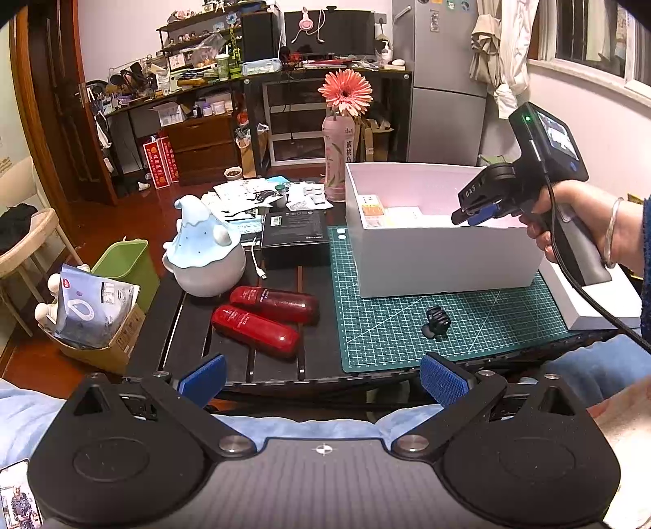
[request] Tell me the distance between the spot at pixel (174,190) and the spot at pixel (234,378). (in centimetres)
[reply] About 203.4 centimetres, straight-line.
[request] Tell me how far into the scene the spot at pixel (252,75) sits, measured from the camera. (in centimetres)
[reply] Depth: 137.2 centimetres.
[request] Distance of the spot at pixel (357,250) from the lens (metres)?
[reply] Roughly 0.402 metres.
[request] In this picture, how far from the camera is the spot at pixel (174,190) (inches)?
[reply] The depth is 75.9 inches.
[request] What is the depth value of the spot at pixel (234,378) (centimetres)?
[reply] It's 33.0 centimetres away.
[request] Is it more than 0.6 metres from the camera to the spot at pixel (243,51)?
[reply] yes
